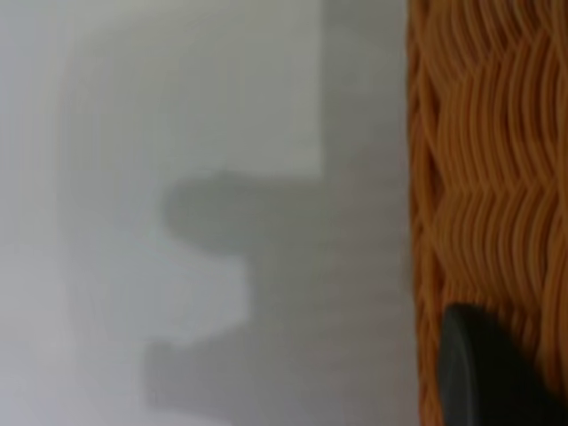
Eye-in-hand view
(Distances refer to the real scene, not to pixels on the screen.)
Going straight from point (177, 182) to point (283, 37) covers 86 mm.
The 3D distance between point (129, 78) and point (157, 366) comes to 134 mm.
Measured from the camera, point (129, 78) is 257 mm away.
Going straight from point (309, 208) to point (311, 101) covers 51 mm.
